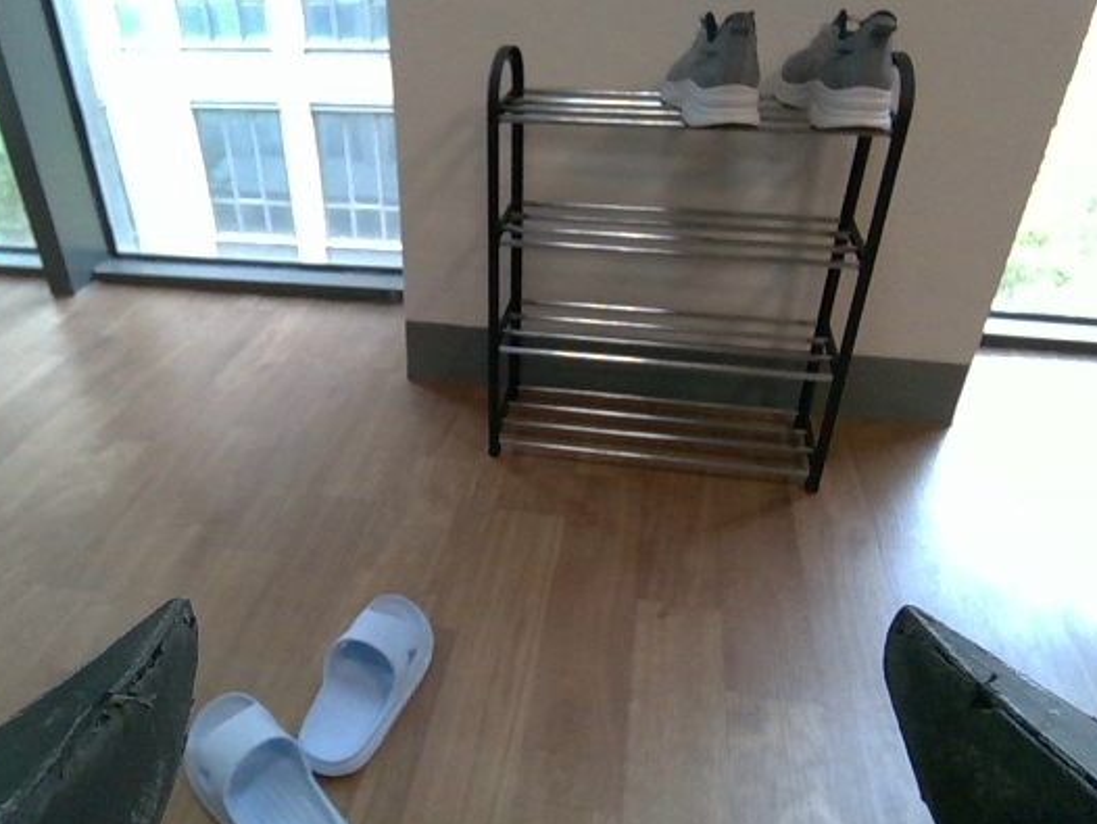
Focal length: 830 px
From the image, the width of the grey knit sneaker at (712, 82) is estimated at 10.1 cm.
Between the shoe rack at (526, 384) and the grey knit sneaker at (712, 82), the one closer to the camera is the grey knit sneaker.
